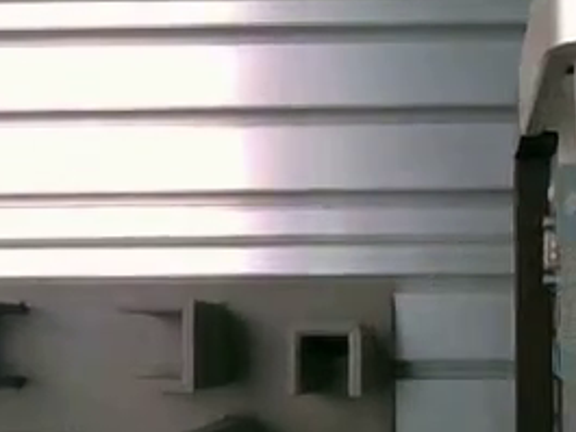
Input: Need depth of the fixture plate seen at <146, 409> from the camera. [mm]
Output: The fixture plate seen at <146, 409> sits 406 millimeters from the camera.
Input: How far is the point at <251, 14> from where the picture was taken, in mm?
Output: Seen from the camera, the point at <251, 14> lies at a depth of 428 millimeters.
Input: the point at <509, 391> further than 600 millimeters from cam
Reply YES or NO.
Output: NO
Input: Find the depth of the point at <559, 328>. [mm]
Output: By my estimate, the point at <559, 328> is 338 millimeters from the camera.
